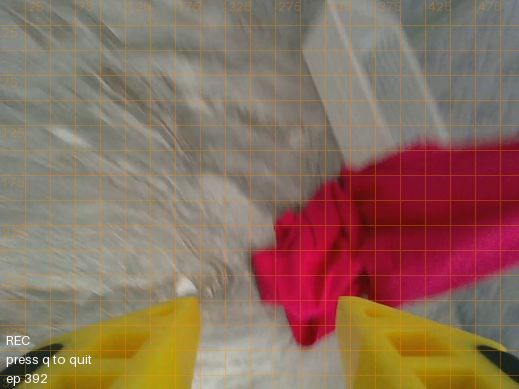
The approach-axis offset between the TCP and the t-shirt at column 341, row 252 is 25.9 cm.
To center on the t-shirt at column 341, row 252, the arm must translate right.
